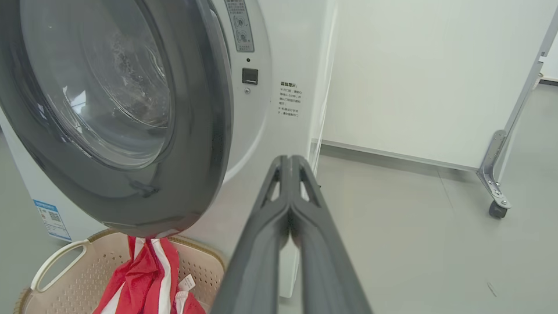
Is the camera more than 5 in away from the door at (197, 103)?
yep
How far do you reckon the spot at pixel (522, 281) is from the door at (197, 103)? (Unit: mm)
I'd say 845 mm.
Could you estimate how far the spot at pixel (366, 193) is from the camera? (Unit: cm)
About 94.8 cm from the camera.
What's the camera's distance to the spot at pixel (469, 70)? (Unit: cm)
84.1 cm or so.
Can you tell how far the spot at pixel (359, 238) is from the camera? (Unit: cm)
It's about 76.4 cm away.
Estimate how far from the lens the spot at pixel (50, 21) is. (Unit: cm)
That's 41.7 cm.
